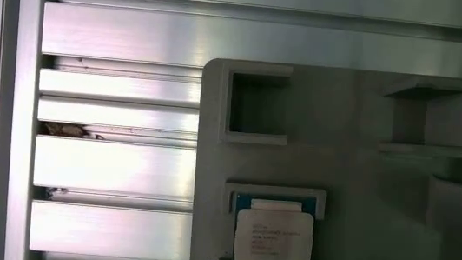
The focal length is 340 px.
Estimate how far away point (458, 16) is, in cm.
20.9
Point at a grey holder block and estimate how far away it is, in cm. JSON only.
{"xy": [436, 113], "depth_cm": 19.3}
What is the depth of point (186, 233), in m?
0.210
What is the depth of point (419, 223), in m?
0.208
